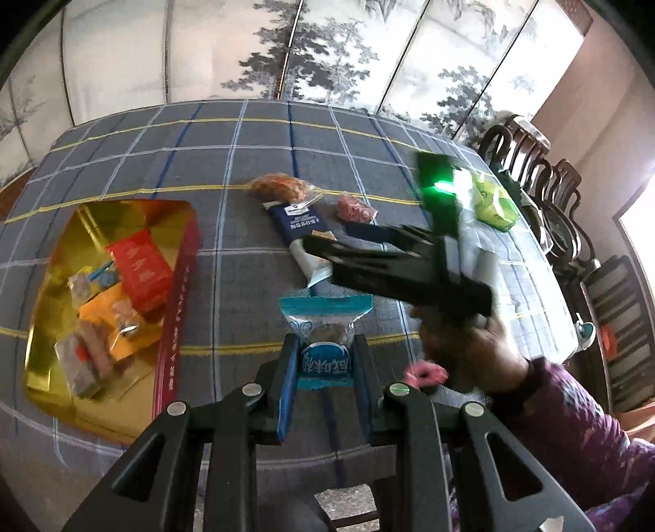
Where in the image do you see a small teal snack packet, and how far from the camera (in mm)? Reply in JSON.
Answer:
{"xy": [324, 340], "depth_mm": 118}

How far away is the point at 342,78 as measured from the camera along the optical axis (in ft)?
2.722

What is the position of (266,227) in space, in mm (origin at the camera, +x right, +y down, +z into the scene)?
(-74, -61, 298)

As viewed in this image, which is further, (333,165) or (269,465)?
(333,165)

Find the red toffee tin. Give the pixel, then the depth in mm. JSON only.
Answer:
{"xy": [174, 327], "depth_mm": 189}

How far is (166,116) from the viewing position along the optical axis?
38.4 cm

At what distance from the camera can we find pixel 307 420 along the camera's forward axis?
7.97 inches

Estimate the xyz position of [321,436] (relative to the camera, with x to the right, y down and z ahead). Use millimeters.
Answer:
(-4, 144, 197)

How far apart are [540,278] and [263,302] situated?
23.22 inches

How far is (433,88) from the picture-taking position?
0.897 m

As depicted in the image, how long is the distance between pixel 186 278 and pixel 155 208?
0.310ft

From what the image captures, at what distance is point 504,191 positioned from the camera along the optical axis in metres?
0.426

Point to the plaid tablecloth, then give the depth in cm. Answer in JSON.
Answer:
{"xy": [246, 163], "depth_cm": 34.9}

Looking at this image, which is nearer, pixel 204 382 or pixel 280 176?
pixel 204 382

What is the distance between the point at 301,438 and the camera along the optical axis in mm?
192

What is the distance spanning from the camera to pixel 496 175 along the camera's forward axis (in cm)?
104.6

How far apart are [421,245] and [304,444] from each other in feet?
0.713

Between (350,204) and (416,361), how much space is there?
207 millimetres

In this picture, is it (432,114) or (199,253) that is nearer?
(199,253)

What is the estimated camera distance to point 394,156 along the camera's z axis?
0.473m
